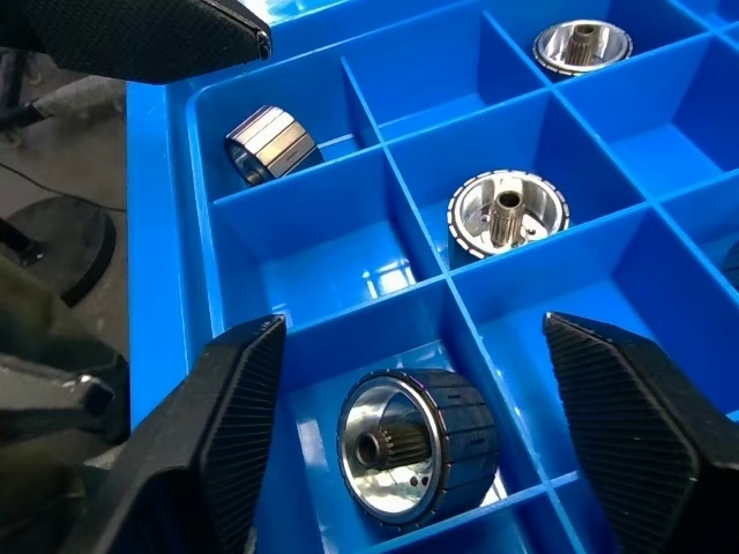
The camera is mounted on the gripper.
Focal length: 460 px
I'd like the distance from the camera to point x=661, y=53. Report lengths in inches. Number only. 5.8
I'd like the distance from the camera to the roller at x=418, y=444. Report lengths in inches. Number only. 4.1
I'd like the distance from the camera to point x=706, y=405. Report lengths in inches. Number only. 2.6
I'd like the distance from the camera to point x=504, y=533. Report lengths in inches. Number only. 4.5
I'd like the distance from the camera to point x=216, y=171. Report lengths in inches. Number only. 6.2
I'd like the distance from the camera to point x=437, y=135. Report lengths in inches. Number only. 5.7
